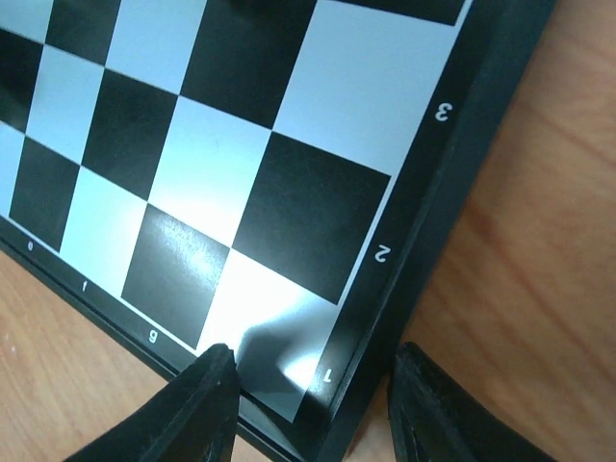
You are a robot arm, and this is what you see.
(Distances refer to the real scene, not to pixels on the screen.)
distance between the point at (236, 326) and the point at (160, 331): 3.0 cm
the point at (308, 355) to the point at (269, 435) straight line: 2.8 cm
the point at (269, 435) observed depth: 10.6 cm
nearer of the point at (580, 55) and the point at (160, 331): the point at (580, 55)
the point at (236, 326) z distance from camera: 10.8 cm
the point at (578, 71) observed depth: 7.9 cm
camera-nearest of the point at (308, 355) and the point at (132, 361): the point at (308, 355)
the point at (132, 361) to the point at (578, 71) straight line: 15.7 cm
